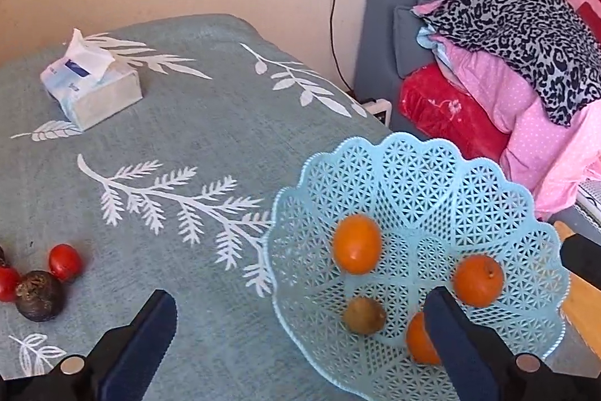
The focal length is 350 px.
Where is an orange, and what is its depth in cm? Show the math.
Position in the image: (358, 235)
Edges: (356, 214), (356, 274)
Apparent span = 274 - 214 = 60 px
Real span ≈ 4.2 cm
Distance = focal length * real span / apparent span = 350 * 4.2 / 60 = 24.5 cm
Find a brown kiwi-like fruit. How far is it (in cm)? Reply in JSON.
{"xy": [364, 314], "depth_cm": 20.7}
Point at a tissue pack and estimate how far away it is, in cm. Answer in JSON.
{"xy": [91, 85], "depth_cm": 31.3}
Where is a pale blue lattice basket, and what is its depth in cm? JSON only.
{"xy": [439, 207], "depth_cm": 28.0}
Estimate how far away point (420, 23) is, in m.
1.279
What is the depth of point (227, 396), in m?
0.182
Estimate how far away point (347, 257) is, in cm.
22.9
